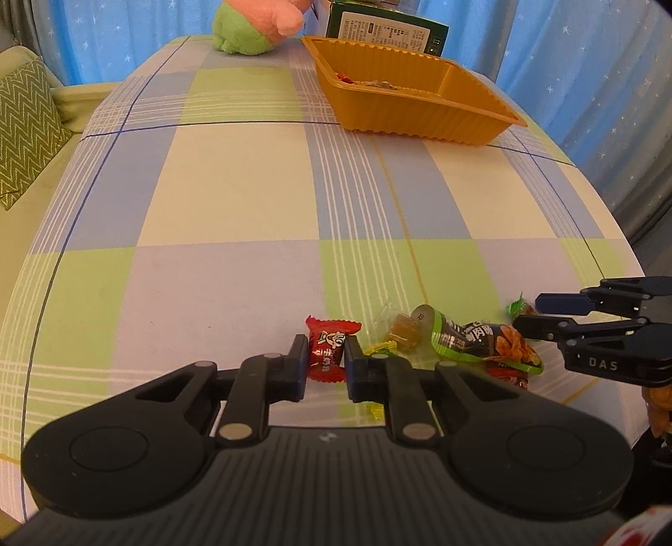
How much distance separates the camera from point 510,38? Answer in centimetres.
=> 58.4 centimetres.
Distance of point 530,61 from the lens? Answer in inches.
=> 25.1 inches.
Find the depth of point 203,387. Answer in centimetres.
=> 8.0 centimetres.
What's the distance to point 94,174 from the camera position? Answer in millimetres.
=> 248 millimetres.
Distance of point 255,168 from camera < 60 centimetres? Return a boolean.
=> True
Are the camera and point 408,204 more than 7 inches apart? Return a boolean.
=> True
